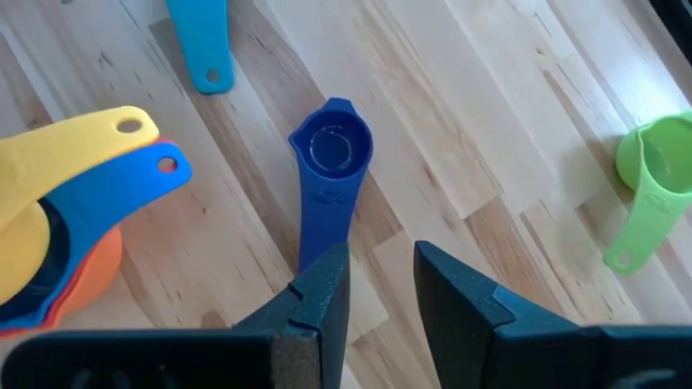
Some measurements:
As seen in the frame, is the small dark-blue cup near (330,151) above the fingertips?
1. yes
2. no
1.
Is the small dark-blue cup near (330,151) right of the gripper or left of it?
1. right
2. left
2.
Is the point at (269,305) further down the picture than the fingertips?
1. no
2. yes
2.
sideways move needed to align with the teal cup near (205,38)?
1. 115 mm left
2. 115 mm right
1.
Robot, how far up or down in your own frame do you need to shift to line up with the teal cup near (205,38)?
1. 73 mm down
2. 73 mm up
2.
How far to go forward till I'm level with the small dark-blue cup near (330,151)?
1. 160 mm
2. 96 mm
1.
